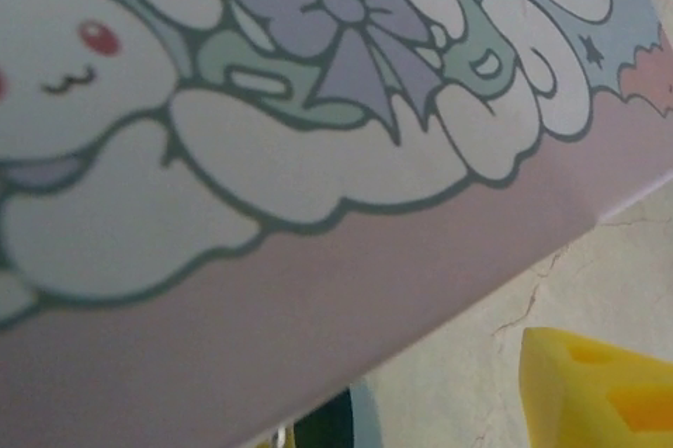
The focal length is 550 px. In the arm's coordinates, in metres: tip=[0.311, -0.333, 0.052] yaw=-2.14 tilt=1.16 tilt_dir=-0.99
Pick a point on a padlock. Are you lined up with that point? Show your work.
Padlock: pixel (329, 443)
Spot straight below the gripper: (306, 379)
Error right in the picture: about -0.002 m
Error up in the picture: about -0.012 m
Picture right, in the arm's axes = (cos(yaw), sin(yaw)) = (cos(-2.14), sin(-2.14)) = (-0.539, -0.842)
Picture up, in the arm's axes = (-sin(yaw), cos(yaw)) = (0.842, -0.539)
Move = error right * picture right + error up * picture up = -0.002 * (-0.539, -0.842) + (-0.012) * (0.842, -0.539) = (-0.009, 0.008) m
Goal = tip + move = (0.311, -0.333) + (-0.009, 0.008) = (0.302, -0.325) m
Length of the move = sqrt((-0.009)^2 + 0.008^2) = 0.012 m
Lined up (within 0.02 m)? 0.012 < 0.02, so yes
